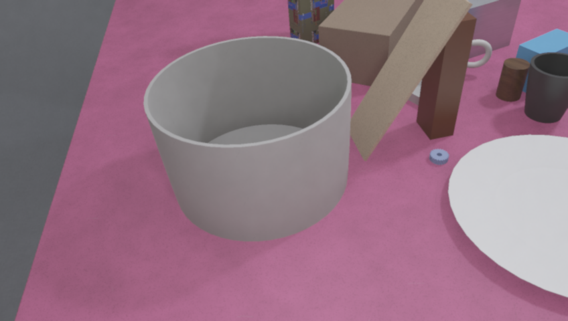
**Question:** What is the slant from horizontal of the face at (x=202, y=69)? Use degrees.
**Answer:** 90 deg

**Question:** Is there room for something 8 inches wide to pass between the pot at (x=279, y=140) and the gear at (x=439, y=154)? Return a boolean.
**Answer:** false

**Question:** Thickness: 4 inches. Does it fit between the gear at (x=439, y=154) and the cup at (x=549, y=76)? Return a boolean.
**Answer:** true

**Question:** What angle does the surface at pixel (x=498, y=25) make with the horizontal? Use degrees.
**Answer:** 90 deg

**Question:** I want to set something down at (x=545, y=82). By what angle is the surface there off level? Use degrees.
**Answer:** 84 deg

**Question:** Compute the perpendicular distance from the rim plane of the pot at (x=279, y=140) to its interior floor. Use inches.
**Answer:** 6 inches

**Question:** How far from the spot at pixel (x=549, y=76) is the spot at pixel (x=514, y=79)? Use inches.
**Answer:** 3 inches

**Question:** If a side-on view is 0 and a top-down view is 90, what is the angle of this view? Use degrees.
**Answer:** 40 deg

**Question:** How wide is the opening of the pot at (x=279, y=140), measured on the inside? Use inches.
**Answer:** 9 inches

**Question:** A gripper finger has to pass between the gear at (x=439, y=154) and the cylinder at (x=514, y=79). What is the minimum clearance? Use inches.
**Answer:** 7 inches

